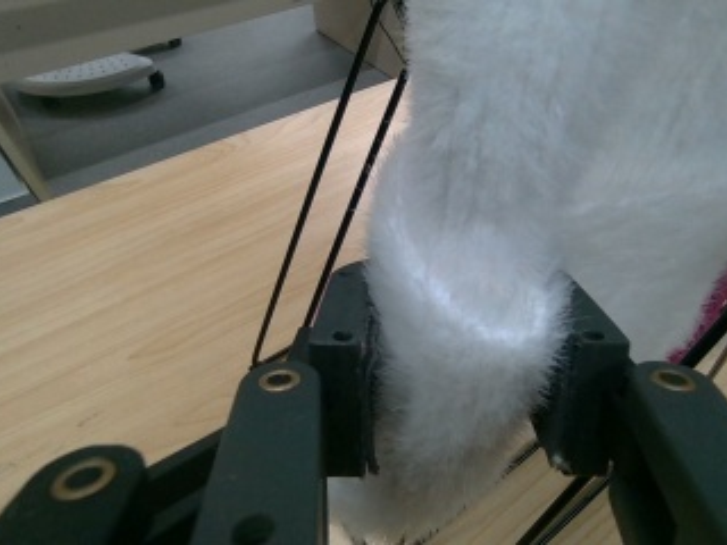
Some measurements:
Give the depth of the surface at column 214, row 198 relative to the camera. 39.0cm.
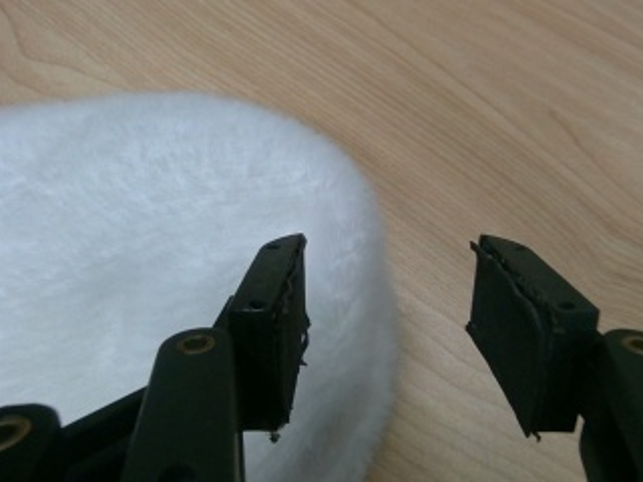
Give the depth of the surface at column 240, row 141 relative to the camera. 15.8cm.
